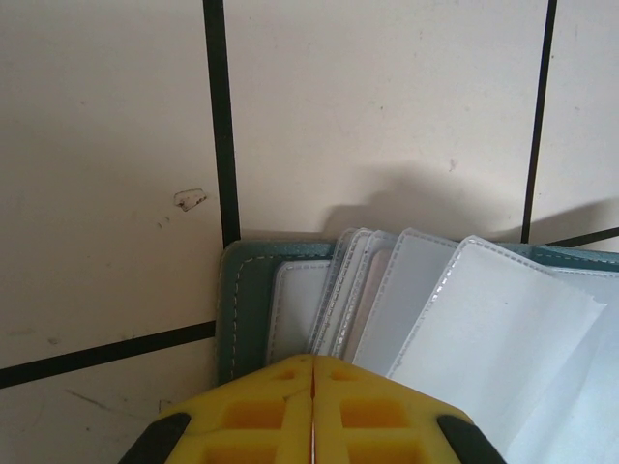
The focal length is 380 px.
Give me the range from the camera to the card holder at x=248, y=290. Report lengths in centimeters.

9 centimeters

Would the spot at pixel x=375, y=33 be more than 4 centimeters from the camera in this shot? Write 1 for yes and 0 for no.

1

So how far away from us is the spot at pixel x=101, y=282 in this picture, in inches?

3 inches

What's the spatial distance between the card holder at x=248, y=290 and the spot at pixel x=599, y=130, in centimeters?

14 centimeters

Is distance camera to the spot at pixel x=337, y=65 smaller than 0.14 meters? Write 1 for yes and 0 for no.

1

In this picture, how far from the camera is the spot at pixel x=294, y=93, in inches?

3 inches

